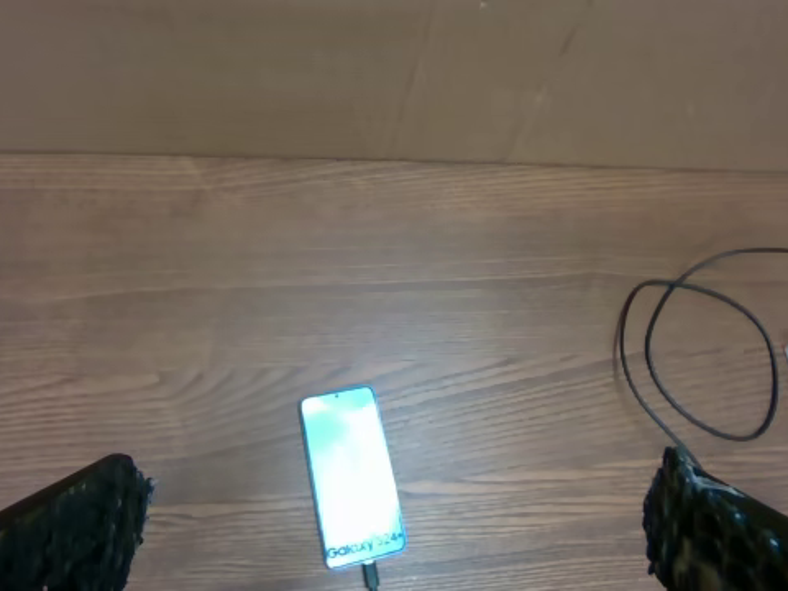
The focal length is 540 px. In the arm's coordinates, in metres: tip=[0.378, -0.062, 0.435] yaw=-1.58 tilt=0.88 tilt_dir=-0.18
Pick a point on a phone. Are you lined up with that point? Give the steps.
Phone: pixel (348, 462)
Spot straight below the gripper: (304, 516)
Error right in the picture ≈ 0.039 m
Error up in the picture ≈ 0.048 m
Picture right, in the arm's axes = (cos(yaw), sin(yaw)) = (cos(-1.58), sin(-1.58)) = (-0.009, -1.000)
Picture up, in the arm's axes = (-sin(yaw), cos(yaw)) = (1.000, -0.009)
Move = error right · picture right + error up · picture up = 0.039 · (-0.009, -1.000) + 0.048 · (1.000, -0.009) = (0.048, -0.039) m
Goal = tip + move = (0.378, -0.062) + (0.048, -0.039) = (0.426, -0.101) m
Length of the move = √(0.048² + (-0.039)²) = 0.062 m
Lined up (within 0.02 m)? 0.062 ≥ 0.02, so no
